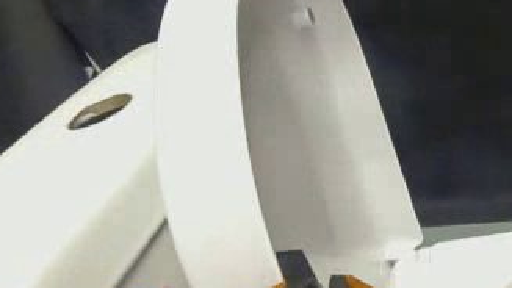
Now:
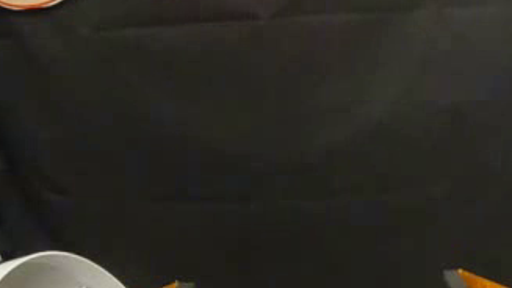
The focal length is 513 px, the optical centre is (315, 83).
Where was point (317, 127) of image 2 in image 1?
out of view
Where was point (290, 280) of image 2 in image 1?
[449, 67]
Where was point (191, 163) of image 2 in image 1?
out of view
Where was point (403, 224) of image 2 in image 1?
out of view
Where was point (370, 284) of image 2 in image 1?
out of view
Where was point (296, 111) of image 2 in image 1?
out of view
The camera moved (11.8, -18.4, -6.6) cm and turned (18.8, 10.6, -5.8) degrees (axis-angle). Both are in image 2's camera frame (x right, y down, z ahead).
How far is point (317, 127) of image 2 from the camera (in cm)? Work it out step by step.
In image 1: out of view, so can't triangulate
Depth by eye ≈ 97.0 cm
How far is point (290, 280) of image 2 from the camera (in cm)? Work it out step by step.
In image 1: (449, 67)
Lens distortion: too large to triangulate
Depth by eye ≈ 102.4 cm
